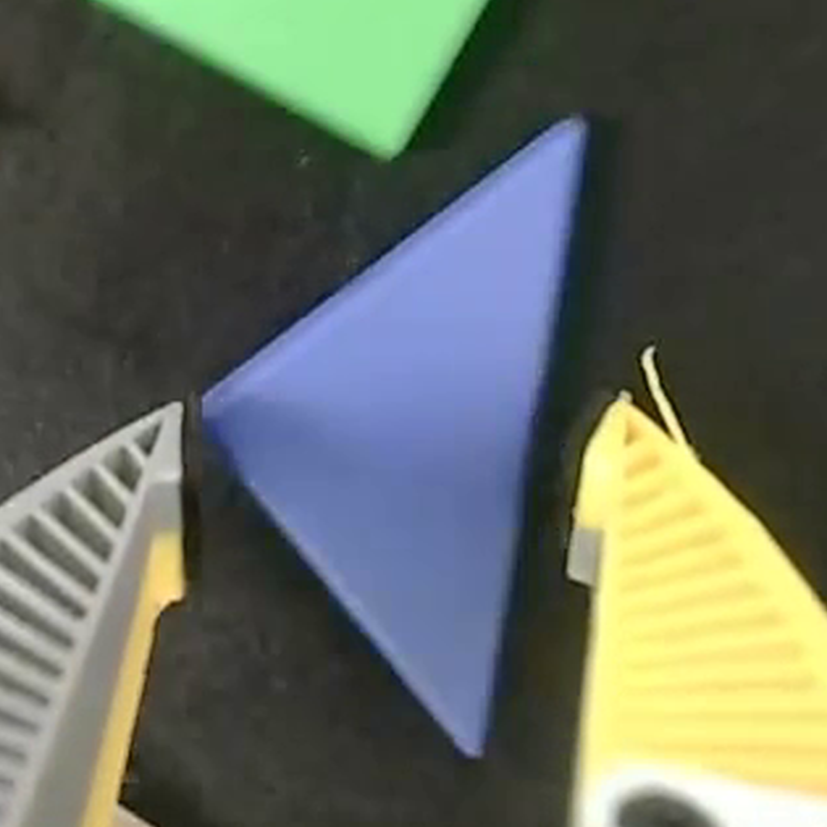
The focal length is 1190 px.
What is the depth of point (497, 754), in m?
0.126
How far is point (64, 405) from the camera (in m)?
0.123
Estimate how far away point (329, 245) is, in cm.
12.0
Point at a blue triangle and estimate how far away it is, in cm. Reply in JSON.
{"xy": [376, 426], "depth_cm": 11.9}
